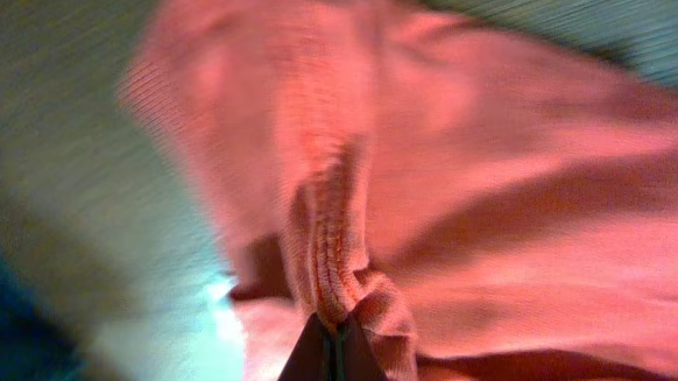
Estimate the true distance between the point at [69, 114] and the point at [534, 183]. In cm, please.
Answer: 15.2
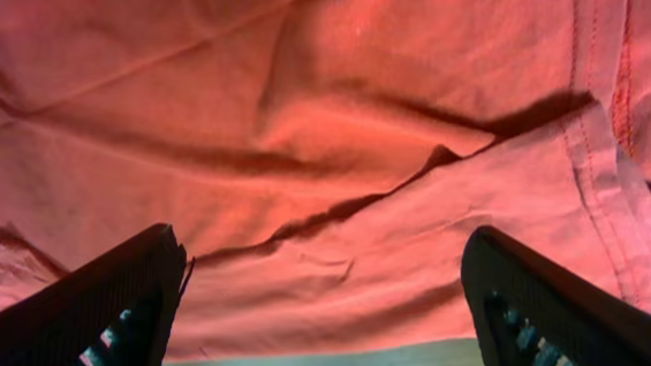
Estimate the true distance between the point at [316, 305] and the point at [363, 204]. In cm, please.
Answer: 10.0
